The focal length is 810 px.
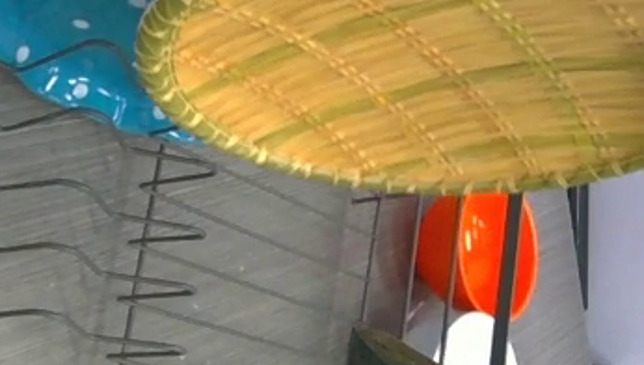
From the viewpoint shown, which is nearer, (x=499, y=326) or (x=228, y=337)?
(x=228, y=337)

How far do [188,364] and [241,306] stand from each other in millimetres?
54

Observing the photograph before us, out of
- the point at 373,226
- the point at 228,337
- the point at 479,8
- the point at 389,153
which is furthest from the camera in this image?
the point at 373,226

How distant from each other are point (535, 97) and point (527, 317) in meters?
0.540

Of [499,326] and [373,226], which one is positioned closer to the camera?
[499,326]

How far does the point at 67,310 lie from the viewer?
0.399m

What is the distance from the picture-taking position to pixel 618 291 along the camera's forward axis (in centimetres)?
89.1

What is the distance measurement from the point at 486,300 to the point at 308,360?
0.519ft

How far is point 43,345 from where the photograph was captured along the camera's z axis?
387 mm

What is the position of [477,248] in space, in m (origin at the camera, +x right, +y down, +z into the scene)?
(0.112, 0.051, 0.632)

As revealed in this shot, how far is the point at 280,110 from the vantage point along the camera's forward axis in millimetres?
289

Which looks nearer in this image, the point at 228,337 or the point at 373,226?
the point at 228,337

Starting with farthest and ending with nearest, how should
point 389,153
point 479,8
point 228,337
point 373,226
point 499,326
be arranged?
1. point 373,226
2. point 499,326
3. point 228,337
4. point 389,153
5. point 479,8

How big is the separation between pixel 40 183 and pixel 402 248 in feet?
1.111

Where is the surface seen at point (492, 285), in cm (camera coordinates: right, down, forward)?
(12.4, 7.9, 63.5)

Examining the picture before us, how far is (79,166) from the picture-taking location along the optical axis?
414 mm

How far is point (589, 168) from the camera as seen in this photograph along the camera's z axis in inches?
11.38

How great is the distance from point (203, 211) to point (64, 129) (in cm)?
10.5

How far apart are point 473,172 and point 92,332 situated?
0.717 ft

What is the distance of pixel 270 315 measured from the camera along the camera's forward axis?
516mm

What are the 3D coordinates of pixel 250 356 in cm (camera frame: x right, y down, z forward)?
(-4.6, 10.9, 49.9)

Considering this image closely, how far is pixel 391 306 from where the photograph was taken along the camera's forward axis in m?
0.616

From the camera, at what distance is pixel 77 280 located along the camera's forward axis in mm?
405
